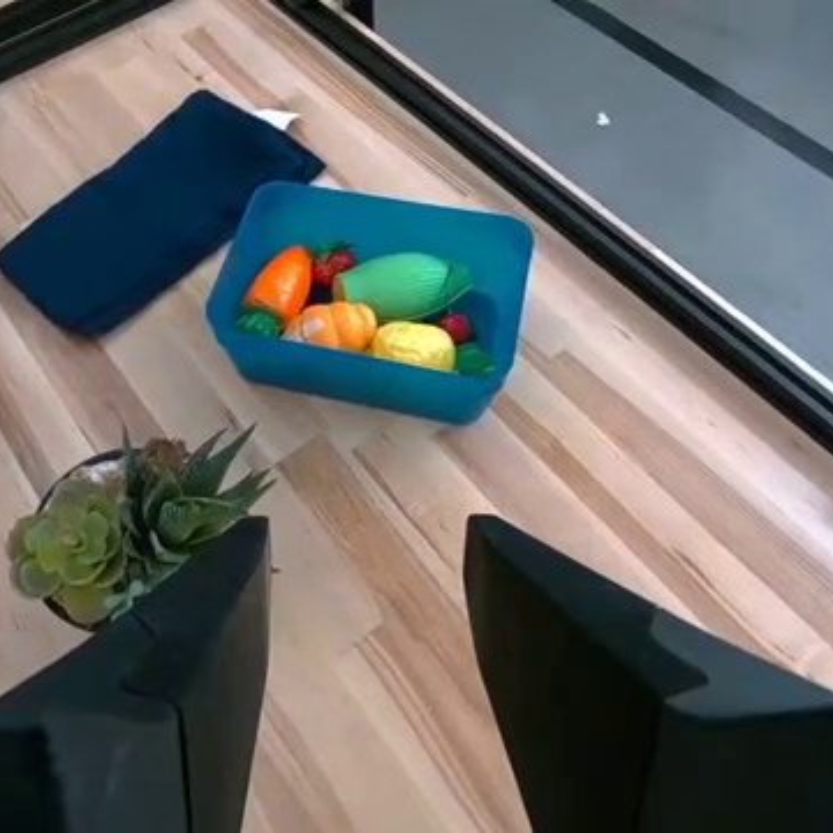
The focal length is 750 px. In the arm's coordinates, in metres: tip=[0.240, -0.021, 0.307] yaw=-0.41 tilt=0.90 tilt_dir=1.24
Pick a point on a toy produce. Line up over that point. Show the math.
Toy produce: pixel (334, 325)
Spot straight below the gripper: (390, 771)
Error right in the picture ≈ -0.023 m
Error up in the picture ≈ 0.245 m
Picture right, in the arm's axes = (cos(yaw), sin(yaw)) = (cos(-0.41), sin(-0.41)) = (0.917, -0.399)
Picture up, in the arm's axes = (-sin(yaw), cos(yaw)) = (0.399, 0.917)
Move = error right × picture right + error up × picture up = -0.023 × (0.917, -0.399) + 0.245 × (0.399, 0.917) = (0.077, 0.234) m
New position = tip + move = (0.240, -0.021) + (0.077, 0.234) = (0.317, 0.213) m
Distance to move = √(0.077² + 0.234²) = 0.246 m
Already lined up (within 0.02 m)? 0.246 ≥ 0.02, so no
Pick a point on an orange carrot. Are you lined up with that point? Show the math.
Orange carrot: pixel (283, 281)
Spot straight below the gripper: (390, 771)
Error right in the picture ≈ -0.058 m
Error up in the picture ≈ 0.296 m
Picture right, in the arm's axes = (cos(yaw), sin(yaw)) = (cos(-0.41), sin(-0.41)) = (0.917, -0.399)
Picture up, in the arm's axes = (-sin(yaw), cos(yaw)) = (0.399, 0.917)
Move = error right × picture right + error up × picture up = -0.058 × (0.917, -0.399) + 0.296 × (0.399, 0.917) = (0.065, 0.295) m
New position = tip + move = (0.240, -0.021) + (0.065, 0.295) = (0.305, 0.274) m
Distance to move = √(0.065² + 0.295²) = 0.302 m
Lined up (within 0.02 m)? 0.302 ≥ 0.02, so no
